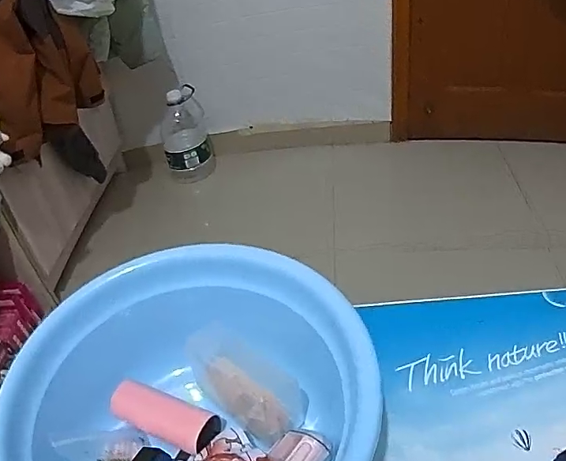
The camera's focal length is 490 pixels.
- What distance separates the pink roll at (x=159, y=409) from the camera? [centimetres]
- 32.8 centimetres
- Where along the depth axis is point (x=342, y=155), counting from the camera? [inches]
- 65.6 inches
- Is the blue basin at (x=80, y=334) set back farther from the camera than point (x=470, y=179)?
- No
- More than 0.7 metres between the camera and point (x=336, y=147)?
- Yes
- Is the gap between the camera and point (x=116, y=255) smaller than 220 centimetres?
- Yes
